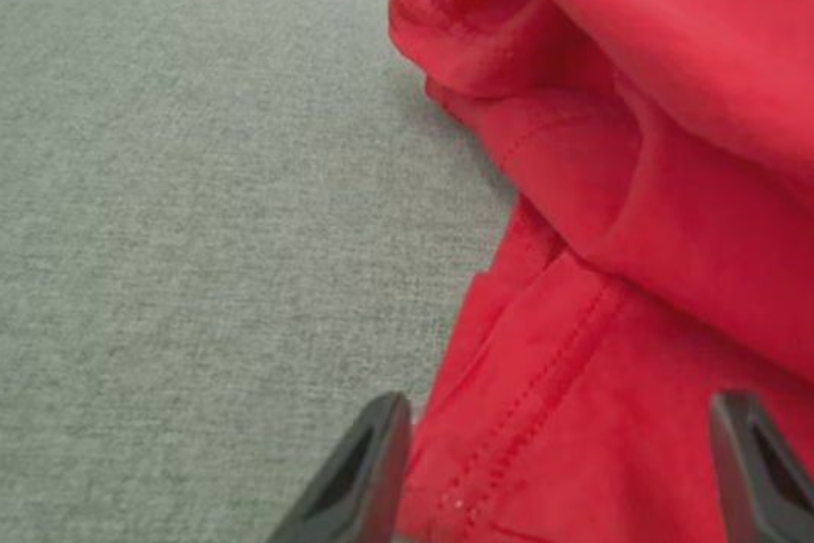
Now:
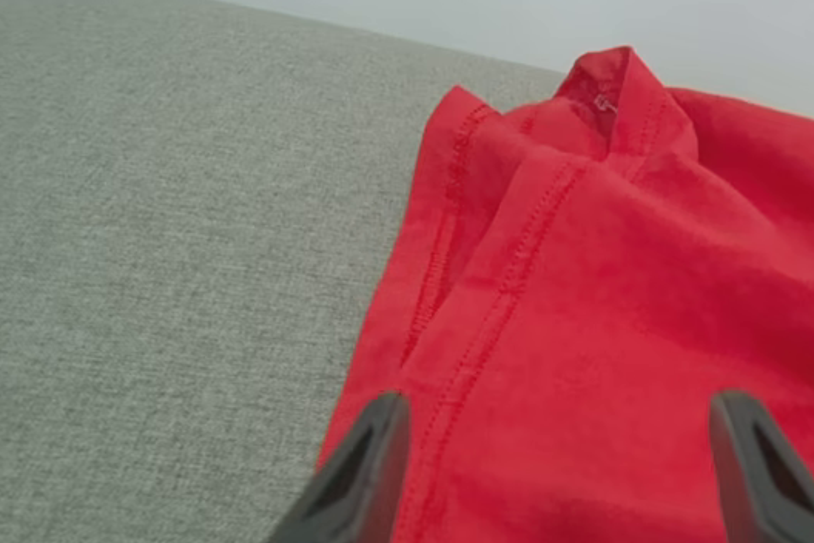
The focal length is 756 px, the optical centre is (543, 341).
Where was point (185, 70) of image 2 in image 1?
[12, 103]
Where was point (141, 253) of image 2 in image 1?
out of view
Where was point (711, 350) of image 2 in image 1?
out of view
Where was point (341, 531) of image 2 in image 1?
on the gripper
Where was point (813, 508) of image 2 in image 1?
on the gripper
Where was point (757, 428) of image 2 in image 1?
on the gripper
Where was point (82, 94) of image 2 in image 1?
out of view
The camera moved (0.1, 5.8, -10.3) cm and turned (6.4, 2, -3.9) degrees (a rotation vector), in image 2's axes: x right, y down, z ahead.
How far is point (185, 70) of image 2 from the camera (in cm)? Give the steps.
In image 1: (12, 103)
Lens distortion: too large to triangulate
Depth by eye ≈ 29.8 cm
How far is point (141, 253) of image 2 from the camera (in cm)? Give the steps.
In image 1: out of view, so can't triangulate
Depth by eye ≈ 20.7 cm
